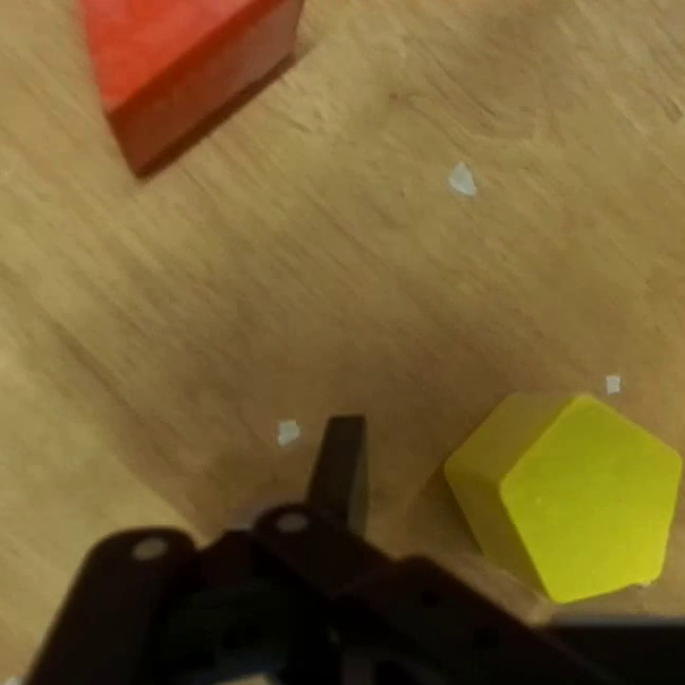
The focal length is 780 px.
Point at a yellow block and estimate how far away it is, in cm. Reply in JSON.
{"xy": [589, 497], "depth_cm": 16.5}
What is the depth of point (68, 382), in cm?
17.9
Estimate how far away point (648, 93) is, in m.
0.213
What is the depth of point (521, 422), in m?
0.179
